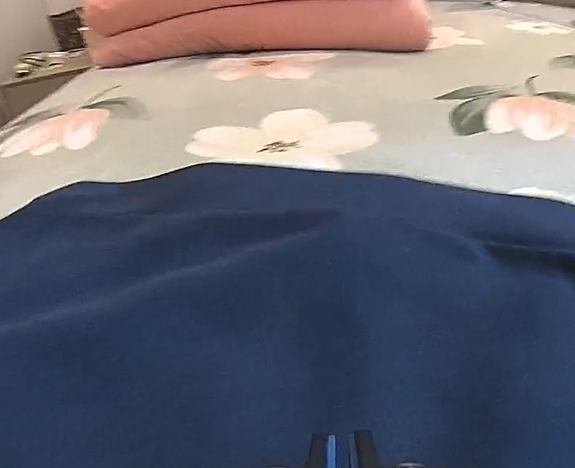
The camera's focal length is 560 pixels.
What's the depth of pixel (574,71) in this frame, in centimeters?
about 77.0 cm
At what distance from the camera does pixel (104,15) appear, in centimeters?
about 96.3 cm
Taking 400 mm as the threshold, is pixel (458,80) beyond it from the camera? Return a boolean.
true
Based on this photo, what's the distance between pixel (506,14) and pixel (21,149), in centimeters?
about 104.6 cm
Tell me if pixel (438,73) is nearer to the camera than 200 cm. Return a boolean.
true
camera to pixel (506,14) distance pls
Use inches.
about 45.5 in
